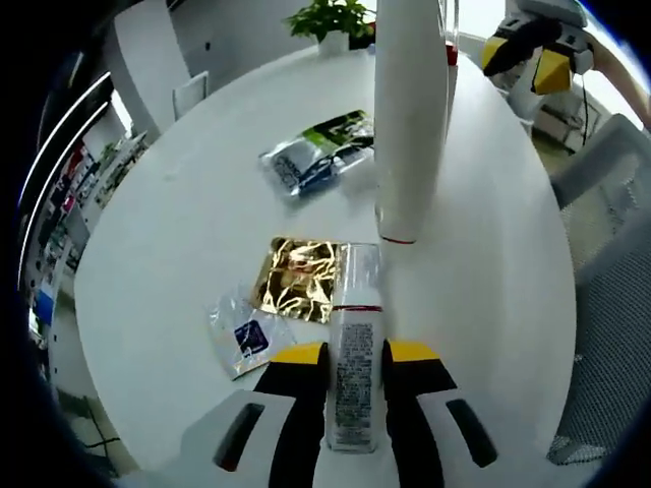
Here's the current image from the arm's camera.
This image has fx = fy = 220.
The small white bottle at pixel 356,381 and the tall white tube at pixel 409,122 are 0.109 metres apart.
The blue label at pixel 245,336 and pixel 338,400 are 0.083 metres apart.
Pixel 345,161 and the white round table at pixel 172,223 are 0.233 metres apart.
